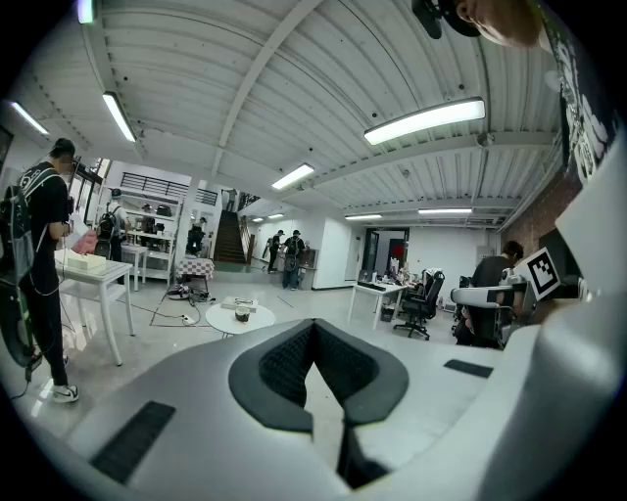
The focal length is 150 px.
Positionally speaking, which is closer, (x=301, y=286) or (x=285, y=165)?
(x=285, y=165)

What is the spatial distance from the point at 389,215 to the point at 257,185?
424.1 cm

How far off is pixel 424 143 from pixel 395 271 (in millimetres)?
2602

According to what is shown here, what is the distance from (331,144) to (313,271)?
351.7 cm

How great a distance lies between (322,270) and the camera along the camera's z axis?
4692 mm

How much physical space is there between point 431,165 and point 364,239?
4.192m

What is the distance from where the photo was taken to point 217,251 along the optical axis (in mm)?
5548

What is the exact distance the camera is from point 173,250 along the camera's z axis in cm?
282.4

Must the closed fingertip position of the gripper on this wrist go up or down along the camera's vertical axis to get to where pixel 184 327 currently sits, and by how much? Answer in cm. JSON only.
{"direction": "down", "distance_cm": 94.8}

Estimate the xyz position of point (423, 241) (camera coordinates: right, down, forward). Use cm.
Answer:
(387.3, -25.2, 436.5)

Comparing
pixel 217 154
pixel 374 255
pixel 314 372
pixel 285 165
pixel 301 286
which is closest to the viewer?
pixel 314 372

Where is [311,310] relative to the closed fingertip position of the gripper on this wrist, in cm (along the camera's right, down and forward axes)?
(-0.7, 124.9, 283.7)

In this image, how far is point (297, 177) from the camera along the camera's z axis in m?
2.442

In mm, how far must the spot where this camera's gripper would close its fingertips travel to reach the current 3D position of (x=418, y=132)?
2384

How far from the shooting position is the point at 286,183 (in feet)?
8.976

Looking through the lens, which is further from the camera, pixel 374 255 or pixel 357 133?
pixel 374 255

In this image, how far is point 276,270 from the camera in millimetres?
5000

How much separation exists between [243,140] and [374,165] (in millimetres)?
2242

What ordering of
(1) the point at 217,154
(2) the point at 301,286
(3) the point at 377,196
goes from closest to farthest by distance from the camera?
(1) the point at 217,154
(3) the point at 377,196
(2) the point at 301,286

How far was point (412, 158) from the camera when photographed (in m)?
1.647

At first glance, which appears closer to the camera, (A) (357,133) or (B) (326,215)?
(A) (357,133)

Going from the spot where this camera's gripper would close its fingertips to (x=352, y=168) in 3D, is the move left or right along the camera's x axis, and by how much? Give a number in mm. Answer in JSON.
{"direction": "right", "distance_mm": 732}

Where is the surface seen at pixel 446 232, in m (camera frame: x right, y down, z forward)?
(4.388, -0.525, 3.801)

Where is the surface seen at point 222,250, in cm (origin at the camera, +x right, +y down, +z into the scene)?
(-370.0, 6.3, 568.1)

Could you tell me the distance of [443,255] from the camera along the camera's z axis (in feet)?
12.581

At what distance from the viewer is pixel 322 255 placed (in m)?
4.648

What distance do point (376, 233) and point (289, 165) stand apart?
4466 mm
